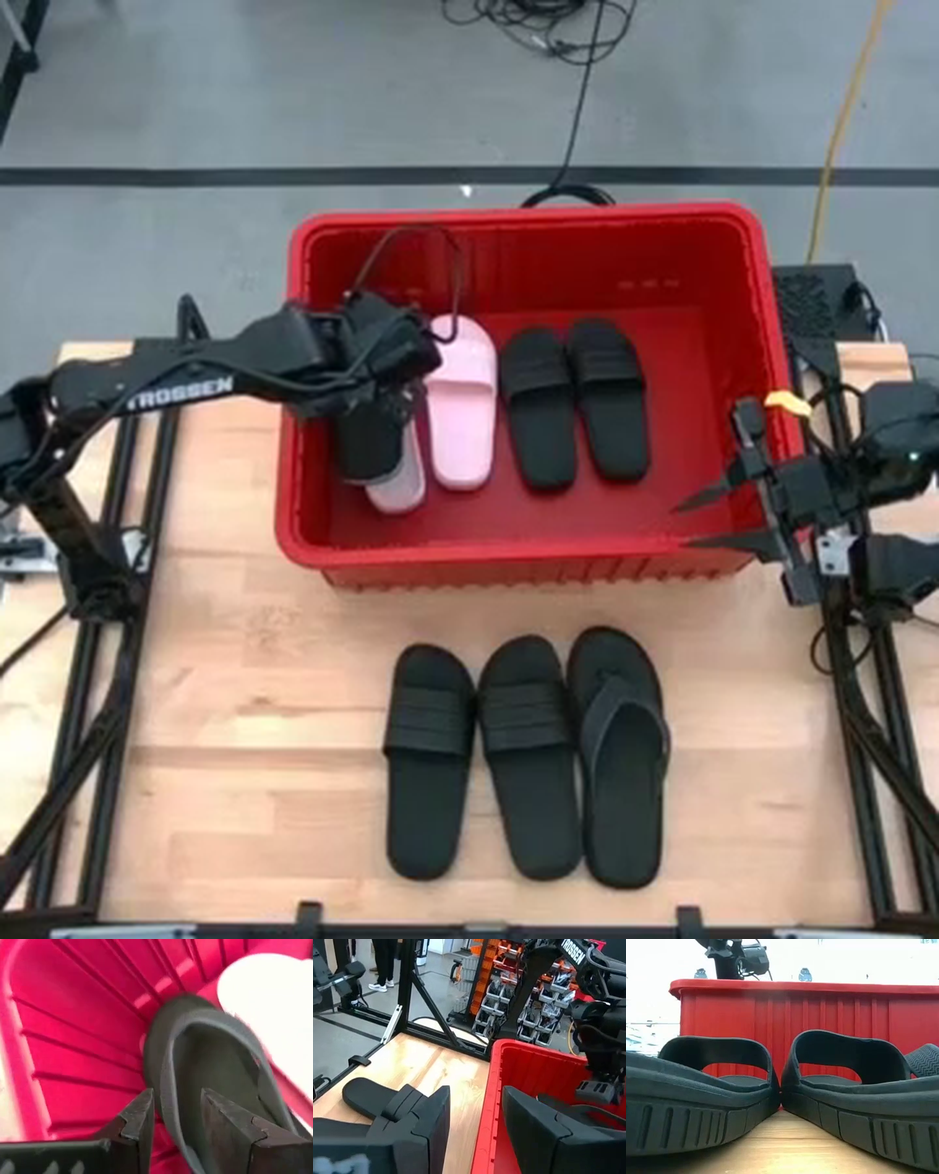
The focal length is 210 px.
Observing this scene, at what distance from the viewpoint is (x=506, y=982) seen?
232.0cm

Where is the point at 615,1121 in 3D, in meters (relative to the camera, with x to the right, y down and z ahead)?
(0.318, 0.143, 0.475)

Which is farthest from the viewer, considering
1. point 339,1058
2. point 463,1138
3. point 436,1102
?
point 339,1058

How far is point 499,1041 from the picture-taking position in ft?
1.555

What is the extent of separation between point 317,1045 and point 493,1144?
2.140 metres

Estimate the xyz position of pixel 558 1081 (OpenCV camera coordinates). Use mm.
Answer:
(207, 59, 506)

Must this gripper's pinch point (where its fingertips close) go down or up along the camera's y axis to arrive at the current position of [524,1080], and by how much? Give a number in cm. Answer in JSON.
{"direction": "down", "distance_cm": 4.0}

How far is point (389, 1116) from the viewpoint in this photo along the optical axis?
1.373 feet

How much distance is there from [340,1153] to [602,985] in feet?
1.278

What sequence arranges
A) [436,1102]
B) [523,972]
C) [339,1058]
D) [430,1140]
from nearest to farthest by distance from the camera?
[430,1140]
[436,1102]
[523,972]
[339,1058]

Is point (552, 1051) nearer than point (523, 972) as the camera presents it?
Yes

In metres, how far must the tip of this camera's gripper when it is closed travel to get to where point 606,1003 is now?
0.333

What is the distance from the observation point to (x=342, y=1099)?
469mm

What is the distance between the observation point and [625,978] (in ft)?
1.112

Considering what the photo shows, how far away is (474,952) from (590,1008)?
241.1cm

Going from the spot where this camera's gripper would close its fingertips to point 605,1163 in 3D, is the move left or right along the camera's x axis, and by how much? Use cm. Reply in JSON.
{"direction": "right", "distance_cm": 2.4}

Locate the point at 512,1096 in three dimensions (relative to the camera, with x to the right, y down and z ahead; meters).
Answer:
(0.018, 0.017, 0.090)

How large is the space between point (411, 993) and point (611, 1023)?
2.009ft

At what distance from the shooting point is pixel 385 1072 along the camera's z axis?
0.588m

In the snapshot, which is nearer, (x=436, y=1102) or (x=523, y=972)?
(x=436, y=1102)

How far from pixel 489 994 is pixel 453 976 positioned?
215.3 centimetres

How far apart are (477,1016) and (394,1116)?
2237 mm

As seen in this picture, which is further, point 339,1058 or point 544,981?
point 544,981

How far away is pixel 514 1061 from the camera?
50.0 cm

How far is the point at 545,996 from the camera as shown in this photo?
209.2cm

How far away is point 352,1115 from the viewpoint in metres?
0.444

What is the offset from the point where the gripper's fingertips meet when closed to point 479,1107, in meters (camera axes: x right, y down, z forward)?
(0.023, 0.118, 0.467)
